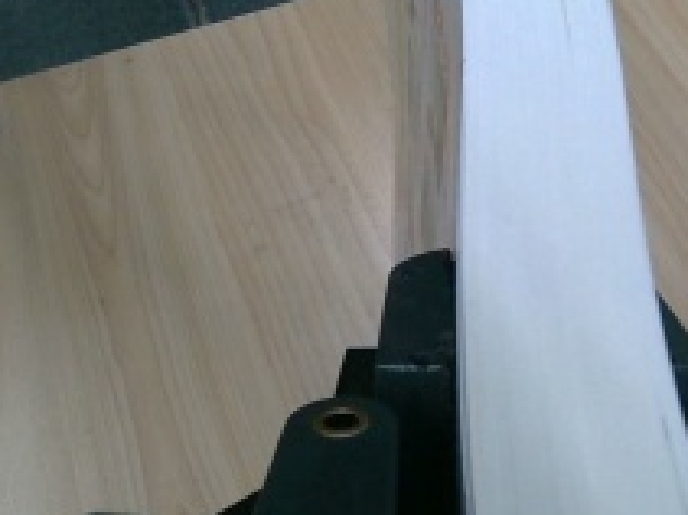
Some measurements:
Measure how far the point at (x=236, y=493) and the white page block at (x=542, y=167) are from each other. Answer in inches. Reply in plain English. Straight line: 10.7 in.
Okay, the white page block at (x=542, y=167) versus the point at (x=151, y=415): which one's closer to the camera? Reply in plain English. The white page block at (x=542, y=167) is closest.
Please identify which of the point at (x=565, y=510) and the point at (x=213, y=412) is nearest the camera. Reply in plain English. Looks like the point at (x=565, y=510).
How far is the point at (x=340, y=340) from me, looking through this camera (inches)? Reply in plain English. 13.7 in, roughly.
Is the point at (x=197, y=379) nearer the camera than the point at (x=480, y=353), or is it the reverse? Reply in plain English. It looks like the point at (x=480, y=353) is nearer.
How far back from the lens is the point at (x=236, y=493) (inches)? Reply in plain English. Close to 12.6 in.
